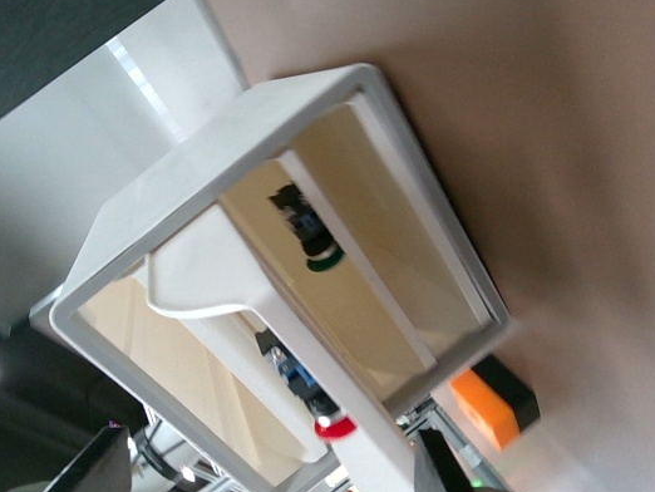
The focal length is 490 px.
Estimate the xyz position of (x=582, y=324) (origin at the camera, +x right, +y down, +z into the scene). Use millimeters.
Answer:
(178, 55, 344)

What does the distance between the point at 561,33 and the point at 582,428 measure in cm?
41.4

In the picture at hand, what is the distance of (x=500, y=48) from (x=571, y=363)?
278 mm

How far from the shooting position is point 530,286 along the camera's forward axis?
0.381 meters

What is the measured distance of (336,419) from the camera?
0.291 metres

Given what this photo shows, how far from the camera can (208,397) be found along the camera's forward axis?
1.449 ft

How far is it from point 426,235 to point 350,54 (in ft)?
0.552

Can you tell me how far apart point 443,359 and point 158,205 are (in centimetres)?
29.5

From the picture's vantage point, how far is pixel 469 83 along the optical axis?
0.280 m

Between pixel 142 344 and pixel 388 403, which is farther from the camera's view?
pixel 388 403

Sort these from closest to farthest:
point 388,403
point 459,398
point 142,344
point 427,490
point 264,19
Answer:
point 427,490 < point 142,344 < point 388,403 < point 264,19 < point 459,398

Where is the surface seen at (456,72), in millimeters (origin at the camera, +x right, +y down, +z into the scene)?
(73, -99, 285)

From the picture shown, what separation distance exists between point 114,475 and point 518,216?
0.284 meters

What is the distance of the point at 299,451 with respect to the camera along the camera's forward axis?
0.465 metres

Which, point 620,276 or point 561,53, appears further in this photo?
point 620,276

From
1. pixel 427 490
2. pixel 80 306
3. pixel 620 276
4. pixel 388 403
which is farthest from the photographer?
pixel 388 403

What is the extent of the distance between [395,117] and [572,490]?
0.606m

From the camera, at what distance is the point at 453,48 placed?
27.3 cm

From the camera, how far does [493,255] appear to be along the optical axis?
0.403m

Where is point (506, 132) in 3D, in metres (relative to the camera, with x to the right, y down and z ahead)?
(0.100, -0.063, 0.280)

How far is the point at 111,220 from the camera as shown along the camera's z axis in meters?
0.480

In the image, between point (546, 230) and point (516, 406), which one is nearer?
point (546, 230)

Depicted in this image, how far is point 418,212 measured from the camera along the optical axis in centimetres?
41.1
